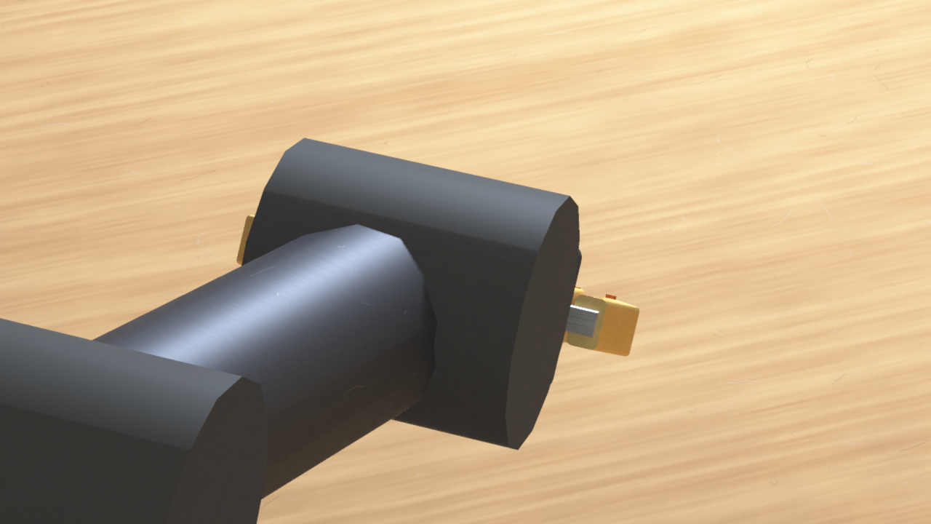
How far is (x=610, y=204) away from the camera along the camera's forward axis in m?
1.460

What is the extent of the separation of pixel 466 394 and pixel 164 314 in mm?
111

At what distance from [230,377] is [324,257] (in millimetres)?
103

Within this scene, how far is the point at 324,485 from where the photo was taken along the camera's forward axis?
130.4 centimetres

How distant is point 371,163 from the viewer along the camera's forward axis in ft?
2.768

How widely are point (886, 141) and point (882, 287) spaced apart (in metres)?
0.123

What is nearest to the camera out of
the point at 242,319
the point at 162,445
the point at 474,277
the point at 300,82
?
the point at 162,445

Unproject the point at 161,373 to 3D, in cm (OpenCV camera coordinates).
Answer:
(-8.1, 3.0, 69.7)

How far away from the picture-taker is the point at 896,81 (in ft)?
5.060

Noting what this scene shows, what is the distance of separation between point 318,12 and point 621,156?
0.222 metres

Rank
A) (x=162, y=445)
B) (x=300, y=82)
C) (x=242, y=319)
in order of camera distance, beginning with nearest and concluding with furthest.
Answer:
1. (x=162, y=445)
2. (x=242, y=319)
3. (x=300, y=82)

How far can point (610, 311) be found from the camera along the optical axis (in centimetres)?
100.9

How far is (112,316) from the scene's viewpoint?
139.1 cm

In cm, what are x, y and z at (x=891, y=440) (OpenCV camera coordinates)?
(21.7, 9.1, 133.0)

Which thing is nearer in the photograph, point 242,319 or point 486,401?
point 242,319

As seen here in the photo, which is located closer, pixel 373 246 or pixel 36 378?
pixel 36 378

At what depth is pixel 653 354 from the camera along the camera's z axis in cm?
137.4

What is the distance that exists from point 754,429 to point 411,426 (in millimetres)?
175

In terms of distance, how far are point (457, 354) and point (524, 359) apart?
0.086 feet

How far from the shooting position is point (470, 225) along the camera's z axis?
2.685 ft

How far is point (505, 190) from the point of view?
0.836m

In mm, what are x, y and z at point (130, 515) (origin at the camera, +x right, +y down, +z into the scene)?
(-86, 65, 669)

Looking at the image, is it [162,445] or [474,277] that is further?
[474,277]
